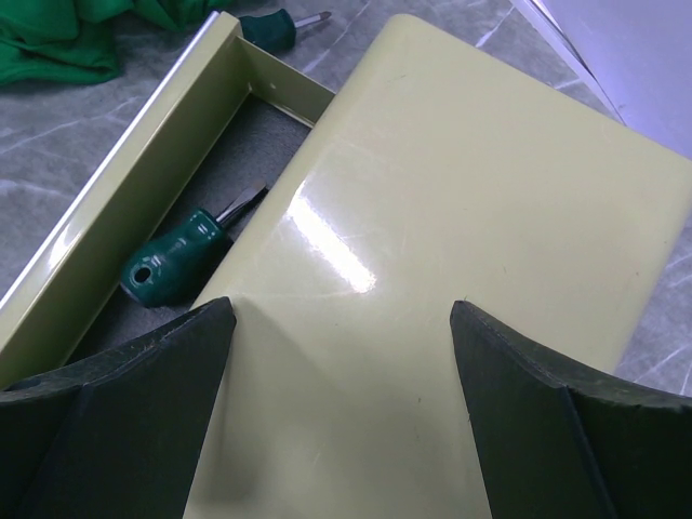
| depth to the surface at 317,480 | 0.142 metres |
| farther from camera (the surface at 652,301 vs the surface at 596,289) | the surface at 652,301 |
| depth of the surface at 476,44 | 0.382 metres |
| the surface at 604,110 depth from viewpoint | 0.394 metres |
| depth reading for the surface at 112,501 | 0.080 metres |
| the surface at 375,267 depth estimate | 0.154 metres |
